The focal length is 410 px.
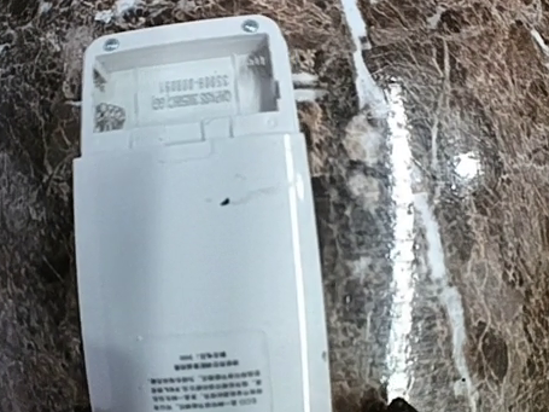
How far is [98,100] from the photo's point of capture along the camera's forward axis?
0.321 ft

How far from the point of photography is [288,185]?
0.293ft

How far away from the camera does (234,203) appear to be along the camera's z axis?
0.09 metres

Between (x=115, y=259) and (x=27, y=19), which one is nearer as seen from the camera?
(x=115, y=259)

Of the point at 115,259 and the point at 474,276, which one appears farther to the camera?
the point at 474,276

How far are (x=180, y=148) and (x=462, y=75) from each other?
3.46 inches

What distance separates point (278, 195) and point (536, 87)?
9.9 cm

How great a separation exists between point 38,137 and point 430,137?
113 millimetres

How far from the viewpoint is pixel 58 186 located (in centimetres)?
10.4

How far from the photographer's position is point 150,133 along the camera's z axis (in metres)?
0.09

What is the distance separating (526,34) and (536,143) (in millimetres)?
41

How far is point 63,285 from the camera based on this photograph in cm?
10.0

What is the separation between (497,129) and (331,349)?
8.1 cm

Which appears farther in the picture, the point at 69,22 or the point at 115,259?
the point at 69,22

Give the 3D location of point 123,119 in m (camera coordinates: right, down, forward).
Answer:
(-0.039, -0.023, 0.101)

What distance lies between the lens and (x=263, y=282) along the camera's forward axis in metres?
0.09

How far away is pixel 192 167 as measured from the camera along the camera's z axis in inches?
3.51

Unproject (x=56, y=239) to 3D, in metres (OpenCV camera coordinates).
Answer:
(-0.059, 0.009, 0.102)

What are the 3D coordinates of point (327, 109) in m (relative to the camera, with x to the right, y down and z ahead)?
(0.015, -0.026, 0.111)

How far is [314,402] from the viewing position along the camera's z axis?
3.23 inches
